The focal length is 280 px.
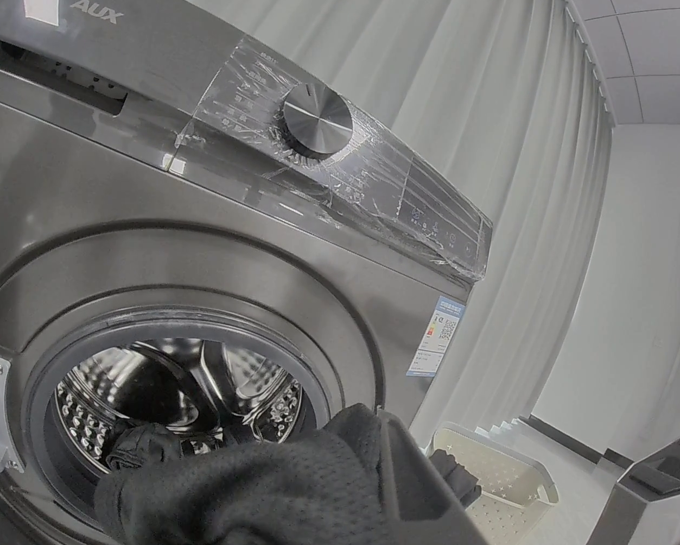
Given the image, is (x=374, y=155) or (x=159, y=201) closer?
(x=159, y=201)

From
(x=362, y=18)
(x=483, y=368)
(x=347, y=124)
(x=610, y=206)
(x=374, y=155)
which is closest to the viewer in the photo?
(x=347, y=124)

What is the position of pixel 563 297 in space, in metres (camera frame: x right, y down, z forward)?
(1.531, 0.182, 1.594)

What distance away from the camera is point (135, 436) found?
1.190 feet

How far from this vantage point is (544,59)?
0.991 metres

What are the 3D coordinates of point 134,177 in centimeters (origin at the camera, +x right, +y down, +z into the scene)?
(-14.0, -6.2, 16.2)

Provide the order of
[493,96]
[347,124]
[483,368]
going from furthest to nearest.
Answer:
[483,368], [493,96], [347,124]

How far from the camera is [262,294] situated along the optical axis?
9.41 inches

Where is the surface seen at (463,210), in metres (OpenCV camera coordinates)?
(0.152, -0.077, 0.325)

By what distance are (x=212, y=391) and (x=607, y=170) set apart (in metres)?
3.121

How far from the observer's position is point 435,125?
784 mm

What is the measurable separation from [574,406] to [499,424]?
73.2 cm

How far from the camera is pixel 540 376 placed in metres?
1.730

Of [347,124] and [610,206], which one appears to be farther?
[610,206]

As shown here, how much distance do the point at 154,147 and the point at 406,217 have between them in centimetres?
22.0

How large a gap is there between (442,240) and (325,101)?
192 mm

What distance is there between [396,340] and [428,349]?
6.5 centimetres

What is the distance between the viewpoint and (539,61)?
971 millimetres

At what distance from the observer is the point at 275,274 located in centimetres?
23.8

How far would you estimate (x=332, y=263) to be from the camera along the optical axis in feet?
0.818

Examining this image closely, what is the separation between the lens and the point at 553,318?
62.36 inches

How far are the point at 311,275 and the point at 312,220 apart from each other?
1.97 inches

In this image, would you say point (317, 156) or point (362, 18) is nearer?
point (317, 156)
